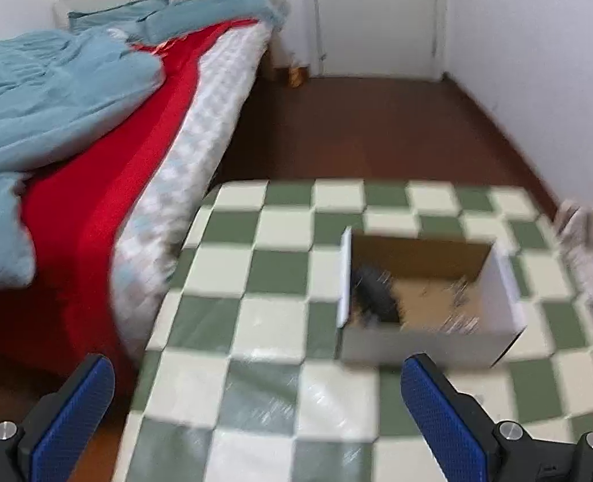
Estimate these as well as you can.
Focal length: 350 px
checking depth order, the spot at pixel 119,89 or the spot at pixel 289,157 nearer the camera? the spot at pixel 119,89
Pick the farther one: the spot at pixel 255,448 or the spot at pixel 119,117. the spot at pixel 119,117
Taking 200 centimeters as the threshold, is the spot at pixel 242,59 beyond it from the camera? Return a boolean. false
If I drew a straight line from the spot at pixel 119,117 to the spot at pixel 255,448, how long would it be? about 67.9 centimeters
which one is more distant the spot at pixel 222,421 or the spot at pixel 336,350 the spot at pixel 336,350
